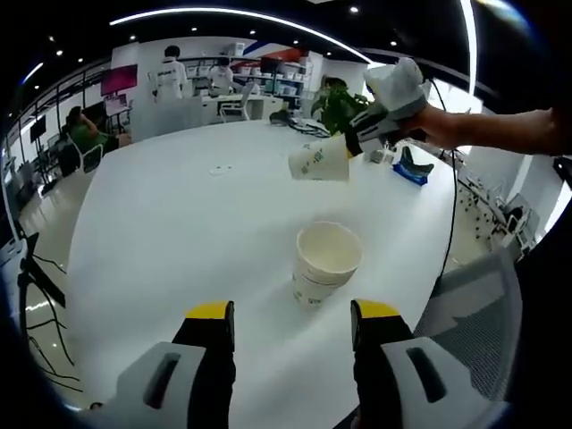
Which is at a greater distance from the camera, the green plant near (340, 107) or the paper cup near (320, 160)?
=> the green plant
What gripper opening do I need for the paper cup near (320, 160)? Round it.
=> approximately 6 centimeters
how far between the paper cup near (320, 160) and the green plant near (340, 107)
Round it.
=> approximately 58 centimeters
